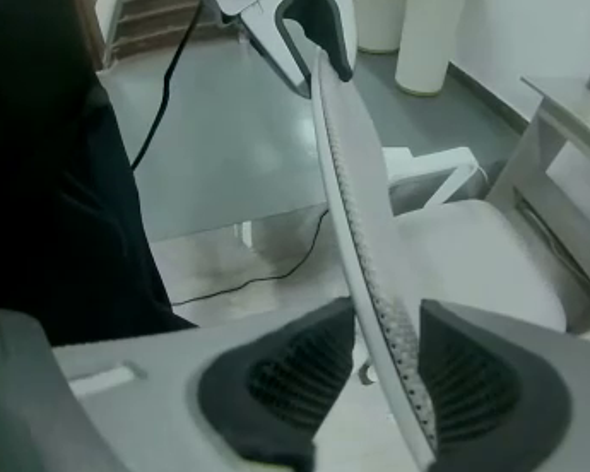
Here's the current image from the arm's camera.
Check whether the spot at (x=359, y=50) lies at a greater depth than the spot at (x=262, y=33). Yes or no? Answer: Yes.
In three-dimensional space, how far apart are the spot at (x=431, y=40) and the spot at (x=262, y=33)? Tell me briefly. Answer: Somewhere around 1239 millimetres.
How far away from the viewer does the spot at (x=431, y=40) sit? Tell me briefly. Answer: 886 millimetres, roughly.
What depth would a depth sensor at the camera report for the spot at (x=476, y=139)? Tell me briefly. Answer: I'd estimate 908 millimetres.
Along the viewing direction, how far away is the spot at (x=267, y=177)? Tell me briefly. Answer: Looks like 978 millimetres.
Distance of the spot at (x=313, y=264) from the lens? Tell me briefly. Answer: 1115 millimetres from the camera.
